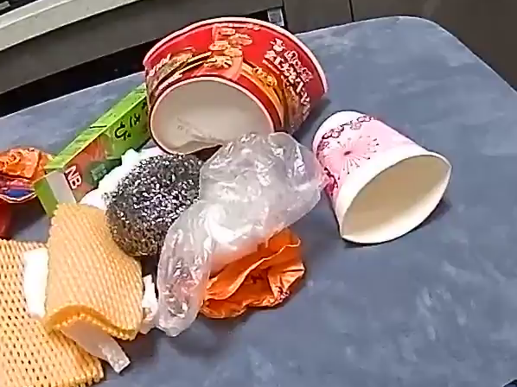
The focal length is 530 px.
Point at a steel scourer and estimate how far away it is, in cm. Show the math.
Pixel: (152, 203)
Opposite edges: (119, 247), (183, 155)
Apparent size = √((183 - 119)² + (247 - 155)²) = 112 px
True size ≈ 7.6 cm
Depth = focal length · true size / apparent size = 530 · 7.6 / 112 = 36.0 cm
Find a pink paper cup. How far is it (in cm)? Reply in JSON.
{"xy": [377, 181], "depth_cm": 32.0}
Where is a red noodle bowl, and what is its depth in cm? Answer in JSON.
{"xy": [234, 81], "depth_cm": 36.7}
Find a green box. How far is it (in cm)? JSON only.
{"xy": [96, 147], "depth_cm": 42.9}
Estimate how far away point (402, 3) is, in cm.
88.6
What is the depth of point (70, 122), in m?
0.552
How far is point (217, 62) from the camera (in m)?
0.377
